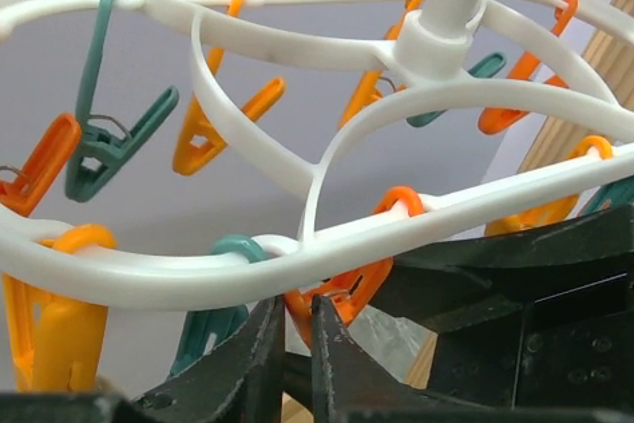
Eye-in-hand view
To bring the tool in line with the teal clothespin seen at column 220, row 323, nudge it left.
The Euclidean distance from the gripper fingertips to the orange clothespin seen at column 56, row 346 is 0.06 m.
From where the picture was taken, the teal clothespin seen at column 220, row 323 is about 0.13 m away.
